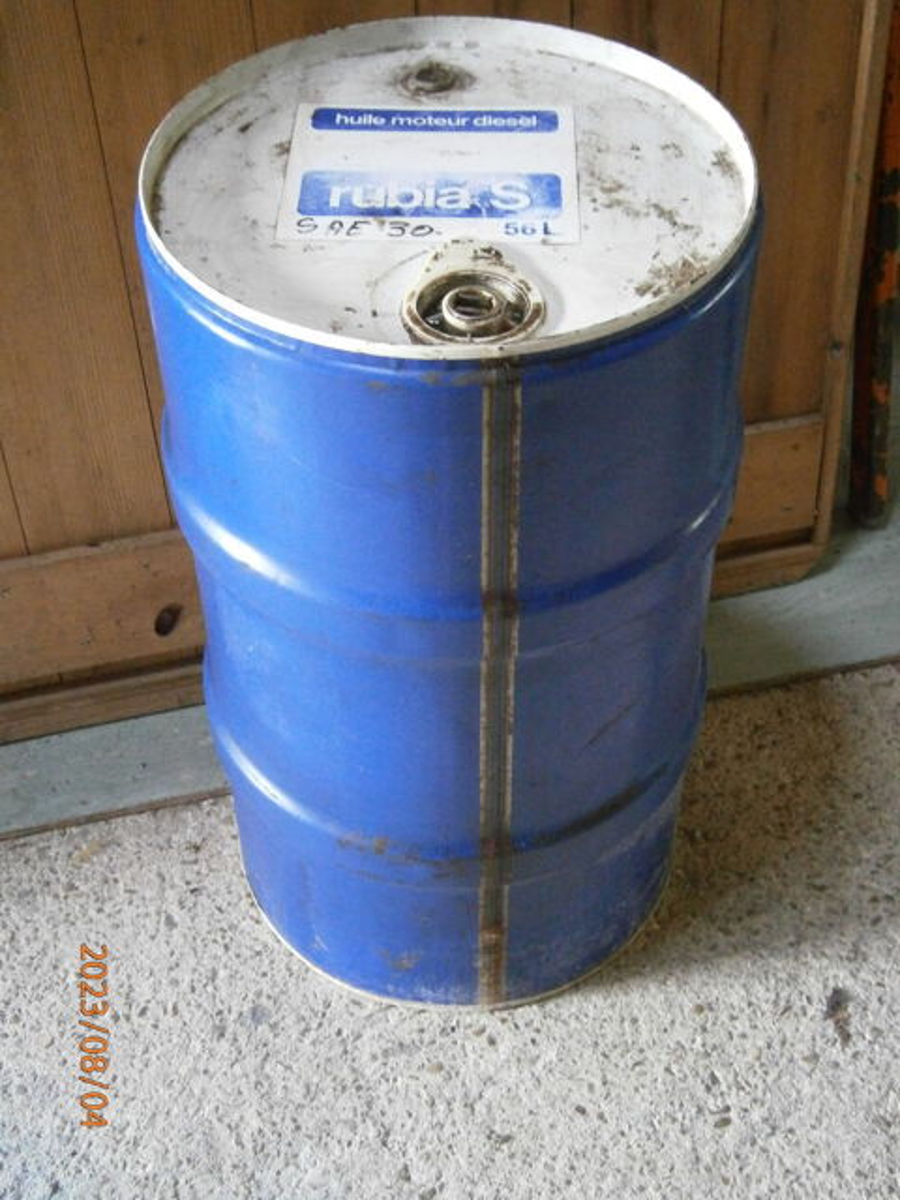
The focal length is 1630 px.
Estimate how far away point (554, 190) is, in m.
0.98
